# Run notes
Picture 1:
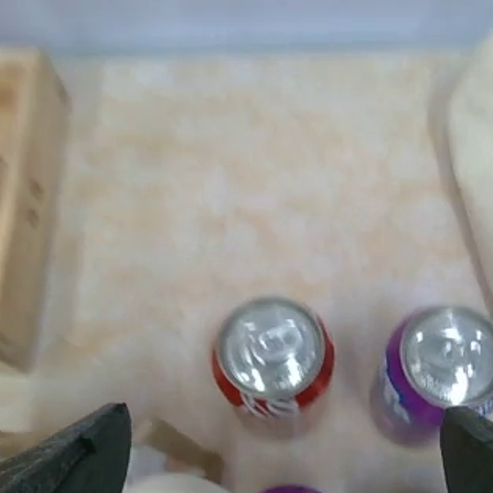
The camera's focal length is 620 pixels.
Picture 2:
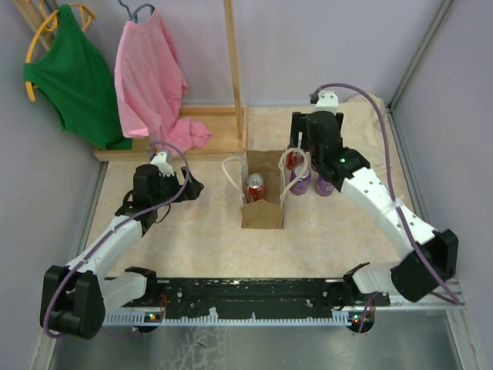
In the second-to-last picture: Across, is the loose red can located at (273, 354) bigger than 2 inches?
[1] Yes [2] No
[1]
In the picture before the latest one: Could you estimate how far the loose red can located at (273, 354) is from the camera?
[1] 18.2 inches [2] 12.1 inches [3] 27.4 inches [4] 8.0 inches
[2]
